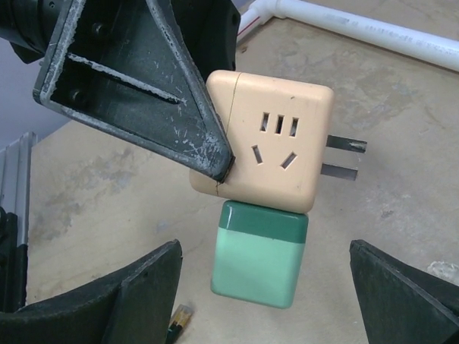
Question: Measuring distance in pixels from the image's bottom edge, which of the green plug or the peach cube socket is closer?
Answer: the green plug

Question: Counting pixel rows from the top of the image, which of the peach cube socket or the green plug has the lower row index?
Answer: the peach cube socket

